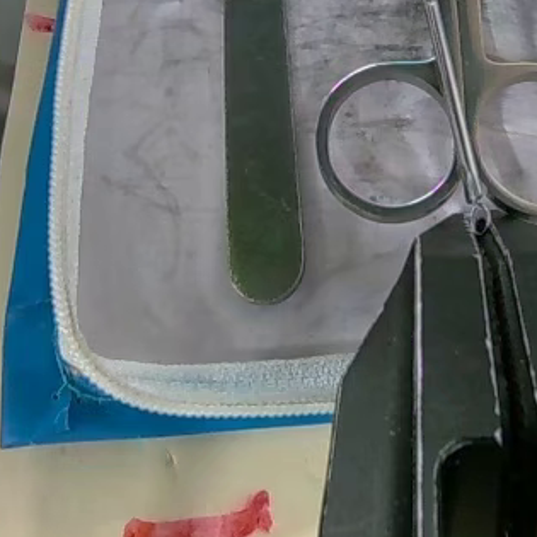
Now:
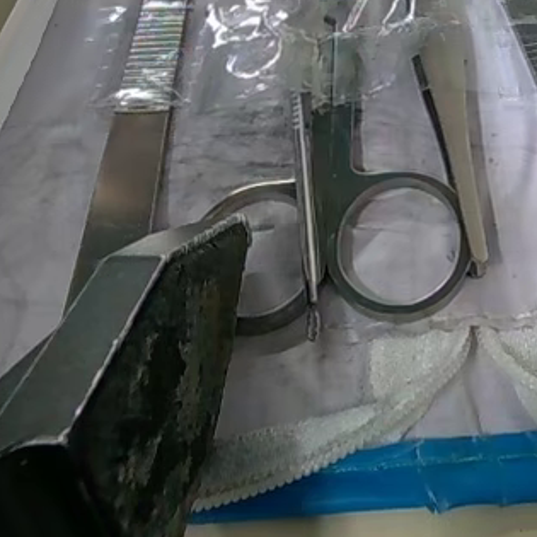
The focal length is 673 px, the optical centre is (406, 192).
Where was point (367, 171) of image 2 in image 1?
[500, 60]
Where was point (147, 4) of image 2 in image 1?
out of view
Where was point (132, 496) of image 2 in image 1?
on the gripper
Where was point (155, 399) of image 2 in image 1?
on the gripper
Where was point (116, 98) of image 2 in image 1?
out of view
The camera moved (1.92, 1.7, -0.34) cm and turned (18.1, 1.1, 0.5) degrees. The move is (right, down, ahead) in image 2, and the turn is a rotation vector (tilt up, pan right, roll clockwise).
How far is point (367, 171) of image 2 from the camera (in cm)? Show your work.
Same point in image 1: (500, 60)
Lens distortion: small
Corrected for the turn = (500, 60) rotated by (-18.1, -1.1, -0.5) degrees = (486, 274)
Shift in x = 486 − 367 = 119 px
Pixels from centre = 486 − 406 = 80 px
Depth = (focal length × move right − pixels from centre × move ahead) ÷ shift = (673 × 1.92 − 80 × (-0.34)) ÷ 119 = (1292.16 − (-27.2)) ÷ 119 = 1319.36 ÷ 119 = 11.1 cm
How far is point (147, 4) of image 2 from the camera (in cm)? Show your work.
Same point in image 1: out of view, so can't triangulate
Estimated depth ≈ 14.2 cm
